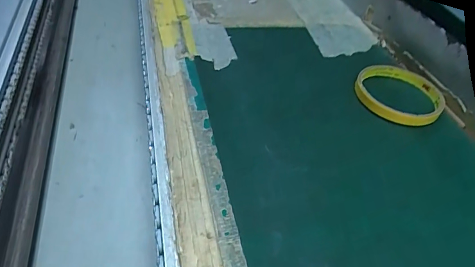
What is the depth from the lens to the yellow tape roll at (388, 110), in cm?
35.0
